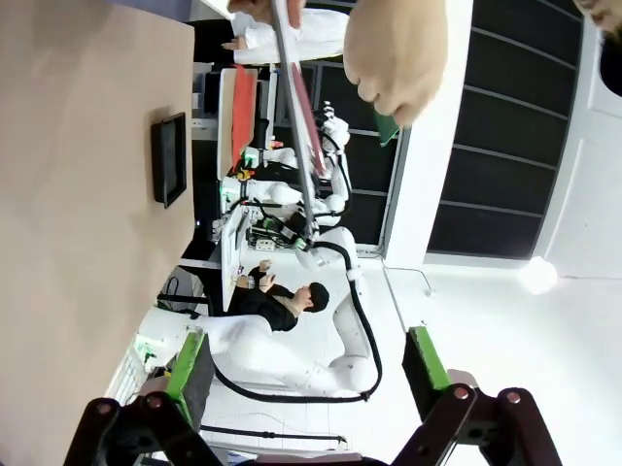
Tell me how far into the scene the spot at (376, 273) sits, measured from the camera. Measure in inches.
207.5 inches
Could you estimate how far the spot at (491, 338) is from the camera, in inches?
159.5 inches
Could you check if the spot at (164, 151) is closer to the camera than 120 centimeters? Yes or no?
Yes
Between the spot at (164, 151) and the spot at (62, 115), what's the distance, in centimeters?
30.6 centimeters
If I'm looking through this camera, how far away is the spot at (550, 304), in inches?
182.8 inches
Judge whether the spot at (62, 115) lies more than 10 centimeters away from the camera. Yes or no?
Yes
